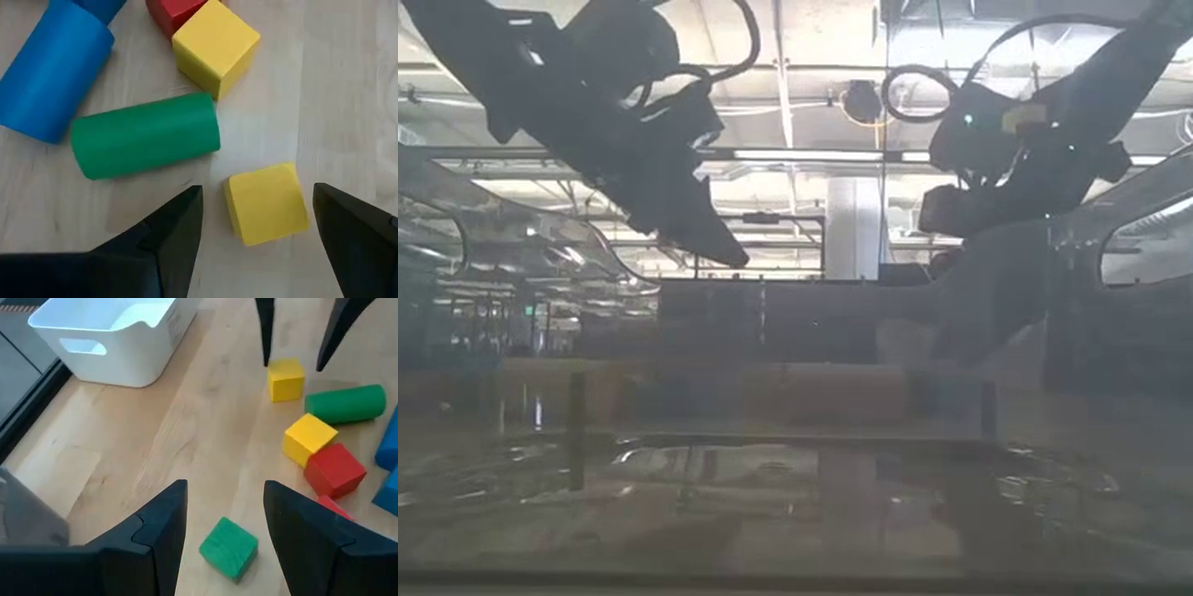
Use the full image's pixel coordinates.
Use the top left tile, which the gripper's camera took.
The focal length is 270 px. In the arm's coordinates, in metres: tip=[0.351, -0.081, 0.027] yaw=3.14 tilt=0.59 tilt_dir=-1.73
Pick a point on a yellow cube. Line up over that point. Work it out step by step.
Yellow cube: pixel (266, 203)
Spot straight below the gripper: (255, 196)
Error right in the picture ≈ 0.004 m
Error up in the picture ≈ -0.003 m
Picture right, in the arm's axes = (cos(yaw), sin(yaw)) = (cos(3.14), sin(3.14)) = (-1.000, 0.002)
Picture up, in the arm's axes = (-sin(yaw), cos(yaw)) = (-0.002, -1.000)
Move = error right × picture right + error up × picture up = 0.004 × (-1.000, 0.002) + (-0.003) × (-0.002, -1.000) = (-0.004, 0.003) m
Target = tip + move = (0.351, -0.081) + (-0.004, 0.003) = (0.347, -0.078) m
Length of the move = √((-0.004)² + 0.003²) = 0.005 m
Lined up already (within 0.02 m)? 0.005 < 0.02, so yes
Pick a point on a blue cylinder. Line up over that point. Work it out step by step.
Blue cylinder: pixel (46, 70)
Spot straight below the gripper: (255, 196)
Error right in the picture ≈ -0.090 m
Error up in the picture ≈ 0.052 m
Picture right, in the arm's axes = (cos(yaw), sin(yaw)) = (cos(3.14), sin(3.14)) = (-1.000, 0.002)
Picture up, in the arm's axes = (-sin(yaw), cos(yaw)) = (-0.002, -1.000)
Move = error right × picture right + error up × picture up = -0.090 × (-1.000, 0.002) + 0.052 × (-0.002, -1.000) = (0.090, -0.052) m
Target = tip + move = (0.351, -0.081) + (0.090, -0.052) = (0.441, -0.133) m
Length of the move = √(0.090² + (-0.052)²) = 0.104 m
Lined up already (within 0.02 m)? 0.104 ≥ 0.02, so no
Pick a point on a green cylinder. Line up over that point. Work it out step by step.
Green cylinder: pixel (146, 135)
Spot straight below the gripper: (255, 196)
Error right in the picture ≈ -0.046 m
Error up in the picture ≈ 0.025 m
Picture right, in the arm's axes = (cos(yaw), sin(yaw)) = (cos(3.14), sin(3.14)) = (-1.000, 0.002)
Picture up, in the arm's axes = (-sin(yaw), cos(yaw)) = (-0.002, -1.000)
Move = error right × picture right + error up × picture up = -0.046 × (-1.000, 0.002) + 0.025 × (-0.002, -1.000) = (0.046, -0.025) m
Target = tip + move = (0.351, -0.081) + (0.046, -0.025) = (0.397, -0.106) m
Length of the move = √(0.046² + (-0.025)²) = 0.052 m
Lined up already (within 0.02 m)? 0.052 ≥ 0.02, so no
